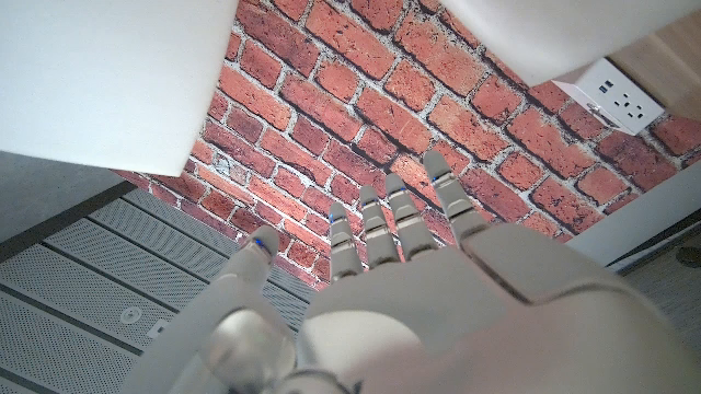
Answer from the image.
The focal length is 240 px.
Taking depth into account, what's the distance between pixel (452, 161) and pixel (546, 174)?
Around 19.9 centimetres.

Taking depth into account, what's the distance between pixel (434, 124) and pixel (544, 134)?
Around 21.9 centimetres.

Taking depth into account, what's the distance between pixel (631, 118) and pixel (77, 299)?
Around 182.0 centimetres.

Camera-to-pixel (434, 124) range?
Around 52.4 centimetres.

